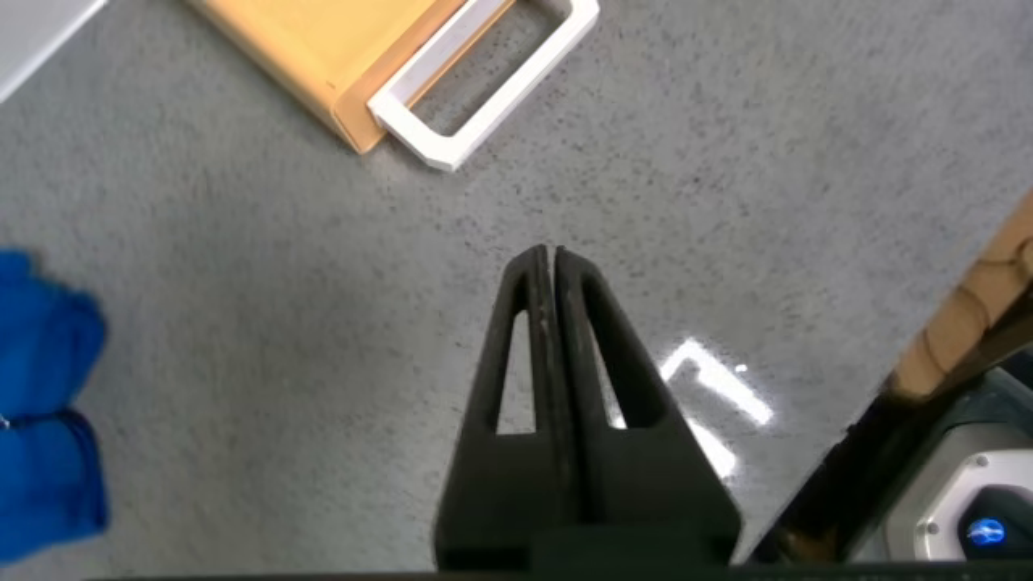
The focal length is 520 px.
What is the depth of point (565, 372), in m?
0.100
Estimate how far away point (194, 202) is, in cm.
33.7
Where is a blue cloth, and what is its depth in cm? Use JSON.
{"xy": [52, 323], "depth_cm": 29.5}
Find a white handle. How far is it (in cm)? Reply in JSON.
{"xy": [443, 150], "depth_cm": 30.1}
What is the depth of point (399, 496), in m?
0.321
